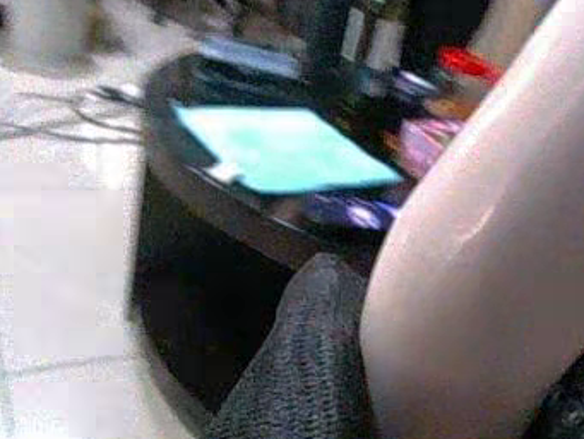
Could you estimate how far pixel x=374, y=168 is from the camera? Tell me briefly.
91.3 centimetres.

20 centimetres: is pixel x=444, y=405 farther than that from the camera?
No.

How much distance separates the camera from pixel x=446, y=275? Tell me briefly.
Roughly 6.5 centimetres from the viewpoint.

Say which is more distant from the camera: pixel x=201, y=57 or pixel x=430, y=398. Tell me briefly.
Pixel x=201, y=57 is further.

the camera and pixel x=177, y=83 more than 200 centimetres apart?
No.

